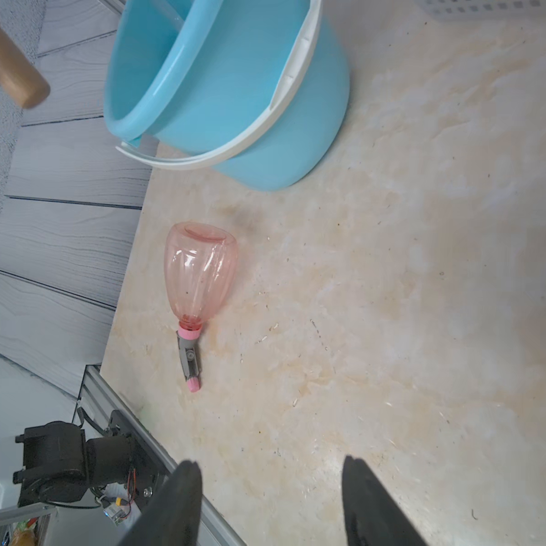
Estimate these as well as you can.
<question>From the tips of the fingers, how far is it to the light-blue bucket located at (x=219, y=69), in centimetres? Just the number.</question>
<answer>22.9</answer>
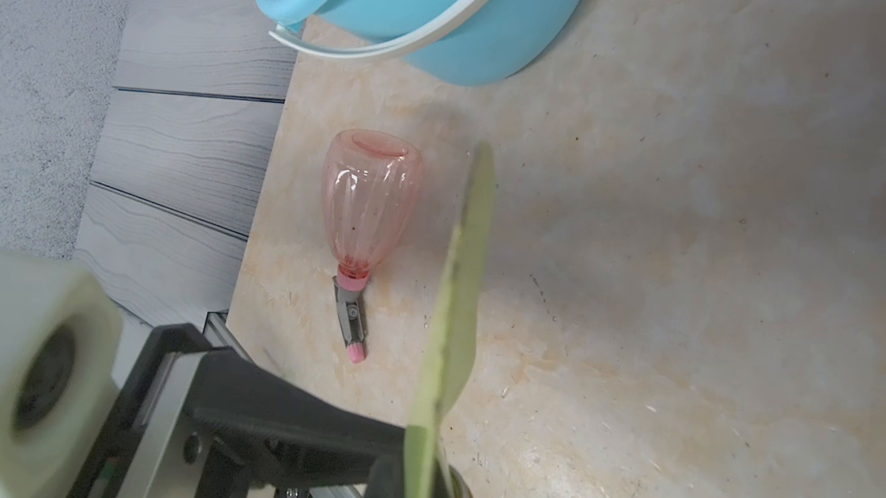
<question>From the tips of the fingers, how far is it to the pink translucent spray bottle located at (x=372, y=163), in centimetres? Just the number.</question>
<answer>26.7</answer>
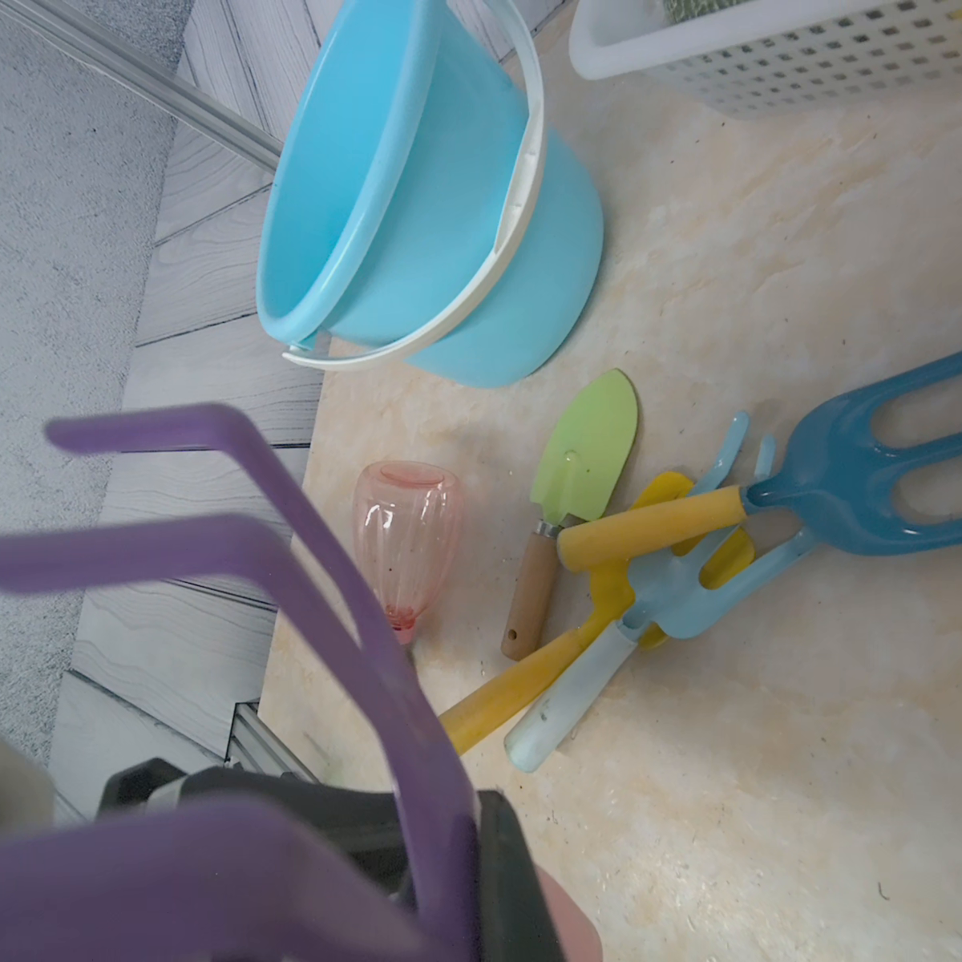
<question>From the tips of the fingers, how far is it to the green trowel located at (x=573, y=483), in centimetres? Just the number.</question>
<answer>25.9</answer>
